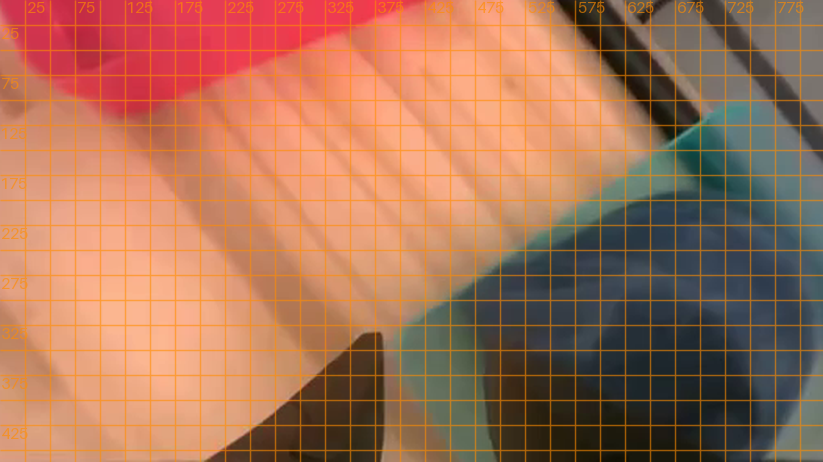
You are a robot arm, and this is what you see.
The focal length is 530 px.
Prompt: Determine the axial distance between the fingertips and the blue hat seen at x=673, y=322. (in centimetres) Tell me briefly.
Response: Around 13.4cm to go.

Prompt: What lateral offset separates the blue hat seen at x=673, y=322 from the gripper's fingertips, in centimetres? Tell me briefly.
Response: Around 12.6cm to the right.

